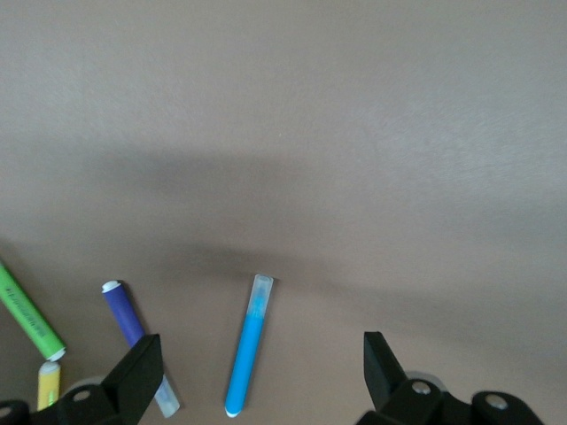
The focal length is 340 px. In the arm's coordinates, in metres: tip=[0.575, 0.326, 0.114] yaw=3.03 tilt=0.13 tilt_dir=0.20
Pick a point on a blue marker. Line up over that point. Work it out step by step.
Blue marker: pixel (262, 282)
Spot straight below the gripper: (288, 263)
Gap right in the image ≈ -0.022 m
Gap up in the image ≈ -0.017 m
Image right, in the arm's axes = (cos(yaw), sin(yaw)) = (cos(3.03), sin(3.03)) = (-0.994, 0.111)
Image up, in the arm's axes = (-sin(yaw), cos(yaw)) = (-0.111, -0.994)
Move = gap right · image right + gap up · image up = -0.022 · (-0.994, 0.111) + (-0.017) · (-0.111, -0.994) = (0.024, 0.014) m
Goal = tip + move = (0.575, 0.326) + (0.024, 0.014) = (0.599, 0.340) m
Length of the move = √(0.024² + 0.014²) = 0.028 m
Already lined up (within 0.02 m)? 0.028 ≥ 0.02, so no
